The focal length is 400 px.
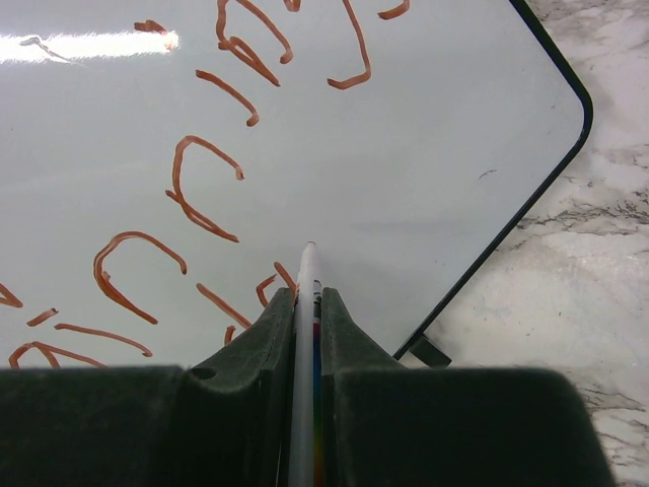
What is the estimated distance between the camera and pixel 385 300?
253mm

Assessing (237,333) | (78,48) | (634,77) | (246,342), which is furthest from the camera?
(634,77)

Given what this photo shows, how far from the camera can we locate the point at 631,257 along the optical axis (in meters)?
0.249

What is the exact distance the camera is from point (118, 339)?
0.710ft

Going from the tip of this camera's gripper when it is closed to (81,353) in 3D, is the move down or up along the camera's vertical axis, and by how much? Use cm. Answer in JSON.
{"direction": "down", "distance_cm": 3.9}

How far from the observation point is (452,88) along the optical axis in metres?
0.214

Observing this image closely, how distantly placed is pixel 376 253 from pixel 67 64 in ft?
0.580

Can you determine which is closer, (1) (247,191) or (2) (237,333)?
(1) (247,191)

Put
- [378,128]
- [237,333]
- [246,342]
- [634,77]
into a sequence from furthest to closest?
[634,77]
[237,333]
[378,128]
[246,342]

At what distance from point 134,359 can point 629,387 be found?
0.977 ft

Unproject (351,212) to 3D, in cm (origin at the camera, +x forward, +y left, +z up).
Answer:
(22.4, -1.3, 1.9)

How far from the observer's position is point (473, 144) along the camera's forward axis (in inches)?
9.04

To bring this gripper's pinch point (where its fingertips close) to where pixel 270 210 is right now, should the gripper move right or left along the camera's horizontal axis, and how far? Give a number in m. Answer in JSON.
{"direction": "left", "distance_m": 0.024}

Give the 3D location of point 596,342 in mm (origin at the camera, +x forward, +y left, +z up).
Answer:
(251, -172, -62)

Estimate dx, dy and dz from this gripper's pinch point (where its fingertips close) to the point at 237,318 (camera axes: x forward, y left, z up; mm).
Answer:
(82, 46, -22)

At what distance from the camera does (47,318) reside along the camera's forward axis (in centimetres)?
20.2

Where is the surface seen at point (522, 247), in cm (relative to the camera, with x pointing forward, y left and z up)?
(27.0, -13.3, -0.1)

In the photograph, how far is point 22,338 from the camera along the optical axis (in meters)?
0.203

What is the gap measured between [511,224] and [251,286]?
6.69 inches

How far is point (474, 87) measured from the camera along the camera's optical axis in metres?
0.217

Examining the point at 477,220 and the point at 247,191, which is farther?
the point at 477,220

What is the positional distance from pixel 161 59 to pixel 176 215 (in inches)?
2.83

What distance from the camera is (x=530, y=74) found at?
0.735 feet

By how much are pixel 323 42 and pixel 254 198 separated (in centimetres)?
8.3

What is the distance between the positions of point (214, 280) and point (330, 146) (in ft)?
0.313

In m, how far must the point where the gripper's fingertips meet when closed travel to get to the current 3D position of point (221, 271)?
0.086

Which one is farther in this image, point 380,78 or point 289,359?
point 380,78
